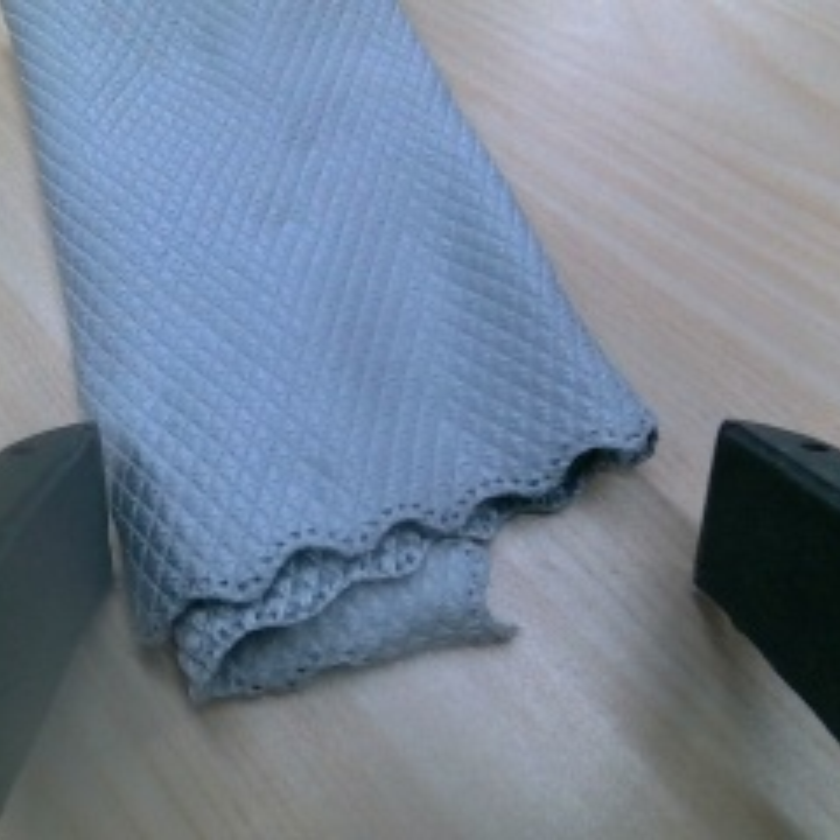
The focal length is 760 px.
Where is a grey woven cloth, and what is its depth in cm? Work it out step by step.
Location: (358, 393)
Edge pixels: (78, 360), (539, 256)
Apparent size = sqrt((539 - 78)^2 + (360 - 256)^2) = 473 px
Real size ≈ 7.1 cm
Distance from the camera = focal length * real size / apparent size = 760 * 7.1 / 473 = 11.4 cm
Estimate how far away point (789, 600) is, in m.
0.075
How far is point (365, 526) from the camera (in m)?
0.093
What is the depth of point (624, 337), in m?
0.120
